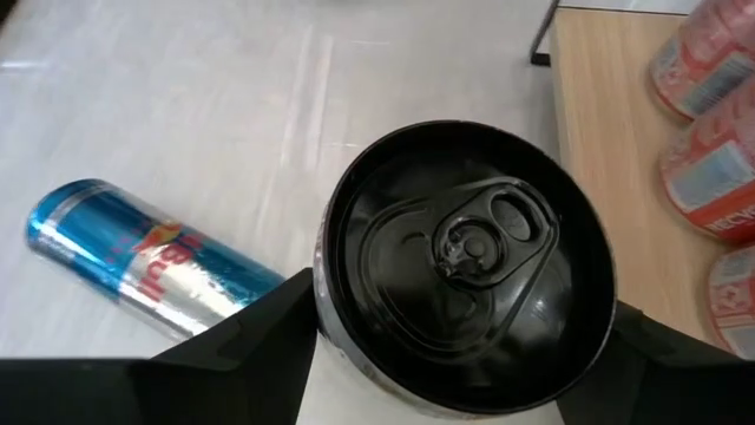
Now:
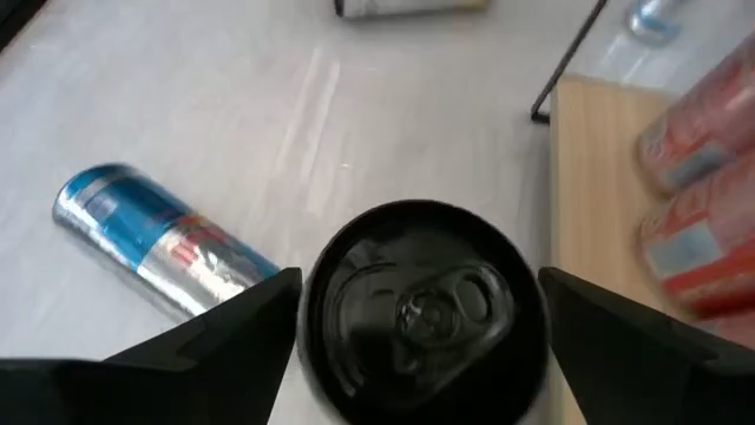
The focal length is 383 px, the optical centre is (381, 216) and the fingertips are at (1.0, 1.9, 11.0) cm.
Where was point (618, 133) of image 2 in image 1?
[626, 64]
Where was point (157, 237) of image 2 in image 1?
[137, 252]
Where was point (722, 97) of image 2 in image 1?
[738, 3]
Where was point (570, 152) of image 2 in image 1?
[575, 89]
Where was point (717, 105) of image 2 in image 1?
[736, 11]
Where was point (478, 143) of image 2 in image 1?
[476, 95]
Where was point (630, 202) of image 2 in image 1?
[646, 138]
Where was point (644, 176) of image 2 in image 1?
[660, 104]
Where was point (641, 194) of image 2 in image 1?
[658, 125]
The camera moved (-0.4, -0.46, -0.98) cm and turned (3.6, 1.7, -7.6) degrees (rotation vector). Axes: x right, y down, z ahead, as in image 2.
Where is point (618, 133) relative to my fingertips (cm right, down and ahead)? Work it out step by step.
Match in image 1: (626, 64)
Lens distortion: small
Without the rotation = (626, 64) rotated by (-3.6, -1.7, 7.6) degrees = (621, 125)
Disparity in y = 125 - 133 = -8 px, too small to triangulate
Depth ≈ 25.8 cm
Right of the camera ≈ 16.2 cm
Down from the camera ≈ -5.6 cm
From the fingertips = (right, down, depth) - fingertips = (16.2, -5.6, 25.8) - (1.0, 1.9, 11.0) = (15.2, -7.5, 14.8) cm
Would closing now pinch that exact spot? no
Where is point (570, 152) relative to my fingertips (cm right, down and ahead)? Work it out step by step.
Match in image 1: (575, 89)
Lens distortion: small
Without the rotation = (575, 89) rotated by (-3.6, -1.7, 7.6) degrees = (571, 142)
Disparity in y = 142 - 152 = -10 px
Pixels from centre = 142 - 216 = -74 px
Depth = (focal length × move down - pixels from centre × move ahead) / disparity = (383 × (-0.46) - (-74) × (-0.98)) / (-10) = (-176.18 - 72.52) / (-10) = -248.7 / (-10) = 24.9 cm
Right of the camera ≈ 12.4 cm
Down from the camera ≈ -4.2 cm
From the fingertips = (right, down, depth) - fingertips = (12.4, -4.2, 24.9) - (1.0, 1.9, 11.0) = (11.4, -6.1, 13.9) cm
Would closing now pinch that exact spot? no
